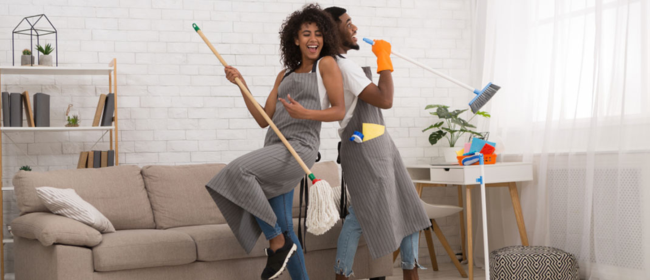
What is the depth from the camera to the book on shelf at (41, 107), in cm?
363.9
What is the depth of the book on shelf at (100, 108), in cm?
373.6
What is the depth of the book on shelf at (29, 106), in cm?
362.5
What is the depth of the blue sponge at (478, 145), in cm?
299.6
